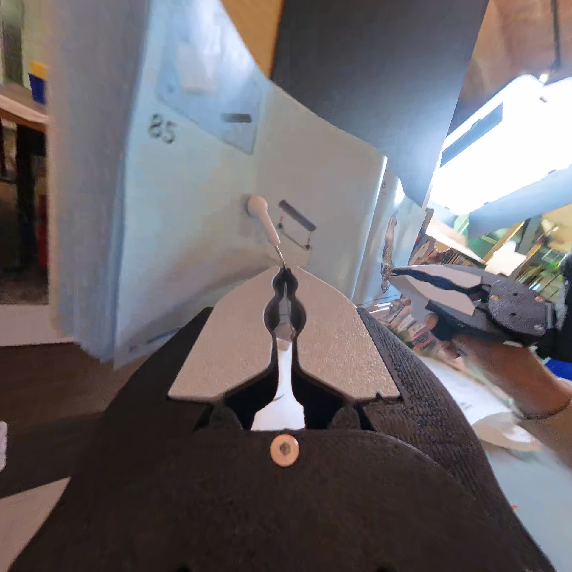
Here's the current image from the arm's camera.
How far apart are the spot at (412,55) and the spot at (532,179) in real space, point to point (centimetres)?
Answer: 51.7
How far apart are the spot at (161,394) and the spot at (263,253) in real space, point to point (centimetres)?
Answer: 8.7
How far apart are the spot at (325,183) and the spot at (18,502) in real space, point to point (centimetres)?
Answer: 28.5
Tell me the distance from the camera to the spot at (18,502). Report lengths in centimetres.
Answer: 15.7
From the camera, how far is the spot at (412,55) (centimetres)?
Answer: 19.5
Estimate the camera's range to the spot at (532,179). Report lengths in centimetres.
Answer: 50.3
